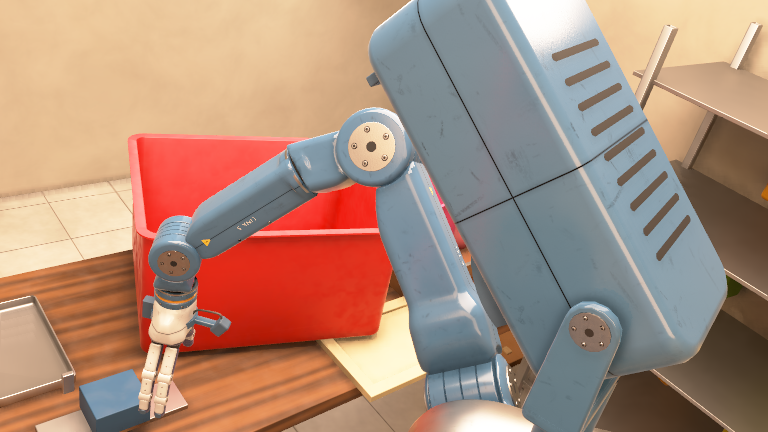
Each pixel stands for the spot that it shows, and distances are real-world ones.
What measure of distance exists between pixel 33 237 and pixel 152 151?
1516 millimetres

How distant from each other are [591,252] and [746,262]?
1627 millimetres

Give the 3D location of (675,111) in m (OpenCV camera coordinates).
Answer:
(0.989, -0.354, 2.342)

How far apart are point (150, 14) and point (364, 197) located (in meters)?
1.843

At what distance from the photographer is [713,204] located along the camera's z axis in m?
2.082

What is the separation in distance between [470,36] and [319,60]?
3.443 metres

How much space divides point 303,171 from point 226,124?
2853 millimetres

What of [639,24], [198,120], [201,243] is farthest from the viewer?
[198,120]

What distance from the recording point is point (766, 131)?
1.626m

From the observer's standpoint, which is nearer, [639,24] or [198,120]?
[639,24]

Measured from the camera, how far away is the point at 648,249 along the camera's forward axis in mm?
411

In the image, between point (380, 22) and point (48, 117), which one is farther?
point (380, 22)

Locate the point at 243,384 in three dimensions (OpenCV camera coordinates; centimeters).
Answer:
(-29.5, 35.4, 145.2)

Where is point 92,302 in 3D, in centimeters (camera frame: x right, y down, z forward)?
(-66.0, 19.6, 156.3)

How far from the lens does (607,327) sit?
1.311 feet

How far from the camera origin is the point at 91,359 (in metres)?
1.423

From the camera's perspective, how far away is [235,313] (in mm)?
1461

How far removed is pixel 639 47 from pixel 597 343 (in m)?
2.232

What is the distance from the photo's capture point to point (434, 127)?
445 mm

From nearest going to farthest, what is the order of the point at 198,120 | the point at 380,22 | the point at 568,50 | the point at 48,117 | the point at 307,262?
the point at 568,50
the point at 307,262
the point at 48,117
the point at 198,120
the point at 380,22

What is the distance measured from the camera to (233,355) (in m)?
1.516

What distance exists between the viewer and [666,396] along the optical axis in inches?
96.48
